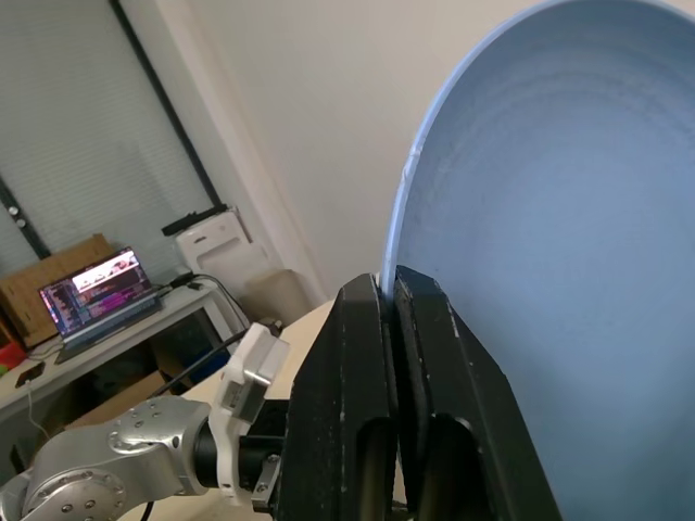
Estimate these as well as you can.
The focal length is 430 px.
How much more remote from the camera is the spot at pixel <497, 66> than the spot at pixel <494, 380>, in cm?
4.8 cm

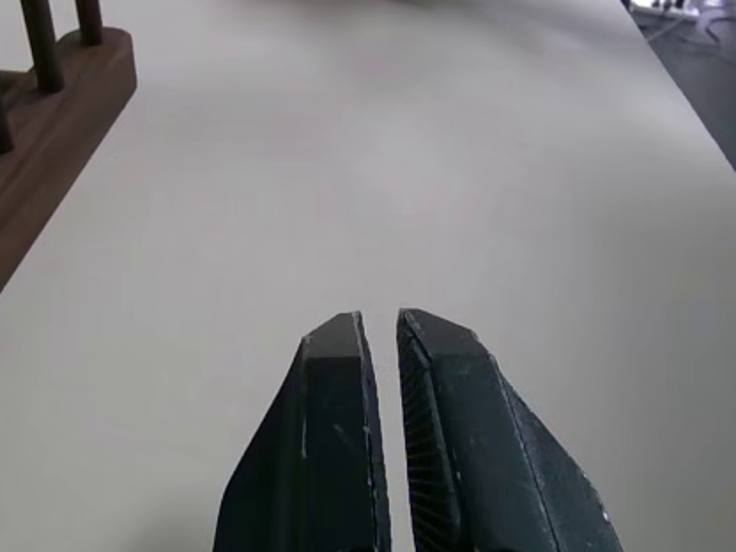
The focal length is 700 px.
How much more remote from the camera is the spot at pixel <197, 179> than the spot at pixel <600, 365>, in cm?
4.4 cm

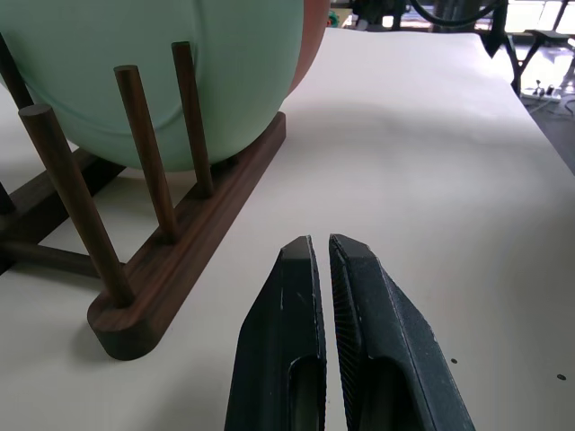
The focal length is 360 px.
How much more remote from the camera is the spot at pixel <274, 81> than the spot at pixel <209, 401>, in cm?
5.2 cm

